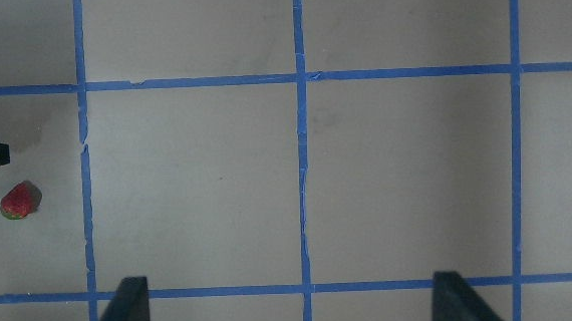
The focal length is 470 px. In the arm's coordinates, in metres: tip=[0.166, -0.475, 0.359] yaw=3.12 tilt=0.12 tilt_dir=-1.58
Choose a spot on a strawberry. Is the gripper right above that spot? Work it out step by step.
Strawberry: pixel (22, 202)
Where the gripper would land: (267, 175)
Gap right in the picture: about -0.267 m
Gap up in the picture: about -0.023 m
Picture right, in the arm's axes = (cos(yaw), sin(yaw)) = (cos(3.12), sin(3.12)) = (-1.000, 0.022)
Picture up, in the arm's axes = (-sin(yaw), cos(yaw)) = (-0.022, -1.000)
Move = gap right * picture right + gap up * picture up = -0.267 * (-1.000, 0.022) + (-0.023) * (-0.022, -1.000) = (0.268, 0.017) m
New position = tip + move = (0.166, -0.475) + (0.268, 0.017) = (0.434, -0.458) m
Distance to move = sqrt(0.268^2 + 0.017^2) = 0.269 m
Lined up (within 0.02 m)? 0.269 >= 0.02, so no
